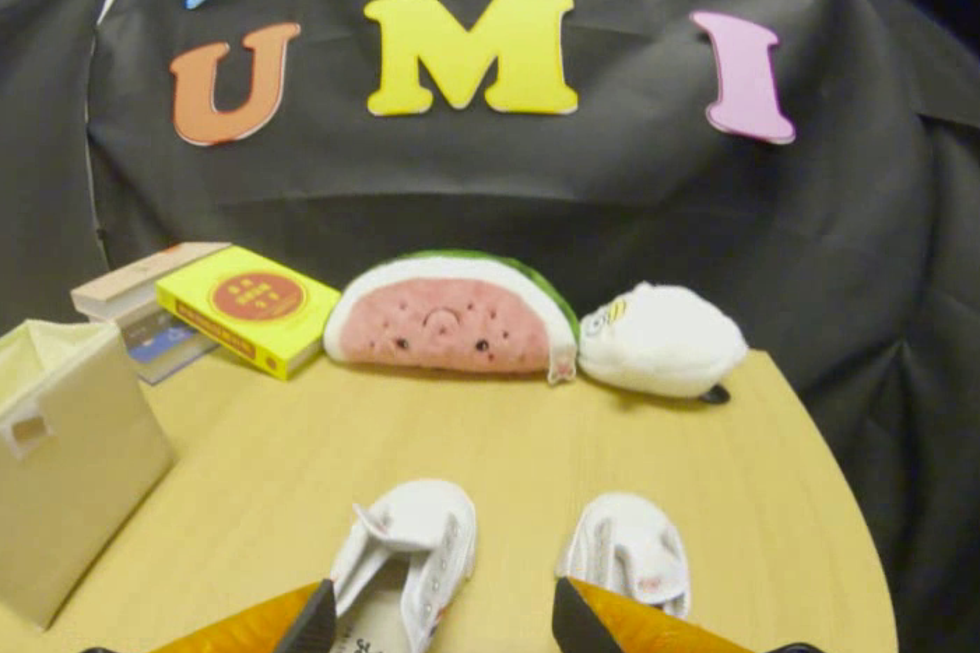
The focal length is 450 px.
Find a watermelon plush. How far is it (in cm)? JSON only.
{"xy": [457, 312], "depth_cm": 47.2}
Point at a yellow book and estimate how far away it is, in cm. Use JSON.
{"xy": [257, 305], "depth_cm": 54.4}
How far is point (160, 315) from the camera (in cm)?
55.2
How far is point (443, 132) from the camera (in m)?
0.615
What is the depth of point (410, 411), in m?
0.465
